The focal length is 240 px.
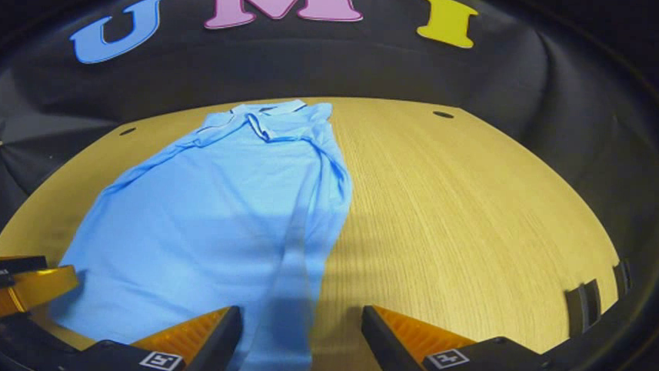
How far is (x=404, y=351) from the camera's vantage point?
73 millimetres

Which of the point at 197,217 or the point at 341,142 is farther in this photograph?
the point at 341,142

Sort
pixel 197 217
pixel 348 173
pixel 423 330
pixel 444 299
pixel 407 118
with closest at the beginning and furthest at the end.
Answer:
pixel 423 330 < pixel 444 299 < pixel 197 217 < pixel 348 173 < pixel 407 118

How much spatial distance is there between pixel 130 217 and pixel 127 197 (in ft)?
0.18

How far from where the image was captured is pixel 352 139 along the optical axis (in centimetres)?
37.4

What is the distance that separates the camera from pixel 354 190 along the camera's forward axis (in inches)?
10.01

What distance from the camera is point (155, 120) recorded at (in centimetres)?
58.4

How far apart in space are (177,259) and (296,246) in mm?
109

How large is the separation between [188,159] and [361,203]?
0.26 m

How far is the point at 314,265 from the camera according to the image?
0.546 feet

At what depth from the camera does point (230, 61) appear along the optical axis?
51.3 cm

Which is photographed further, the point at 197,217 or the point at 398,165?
the point at 398,165

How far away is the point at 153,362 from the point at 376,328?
115 millimetres

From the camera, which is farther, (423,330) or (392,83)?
(392,83)

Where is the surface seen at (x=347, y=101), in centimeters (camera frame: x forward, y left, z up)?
(59.7, -5.7, 26.3)

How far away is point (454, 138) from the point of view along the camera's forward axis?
43.6cm

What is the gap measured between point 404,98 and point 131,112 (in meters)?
0.94

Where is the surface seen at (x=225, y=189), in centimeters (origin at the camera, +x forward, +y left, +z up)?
(24.8, 11.7, -0.2)

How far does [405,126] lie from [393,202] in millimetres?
283

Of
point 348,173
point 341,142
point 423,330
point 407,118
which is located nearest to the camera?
point 423,330

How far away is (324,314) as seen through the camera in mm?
136

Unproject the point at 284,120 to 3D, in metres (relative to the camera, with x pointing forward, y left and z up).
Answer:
(0.441, 0.083, 0.150)

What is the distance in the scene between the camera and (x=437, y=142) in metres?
0.40
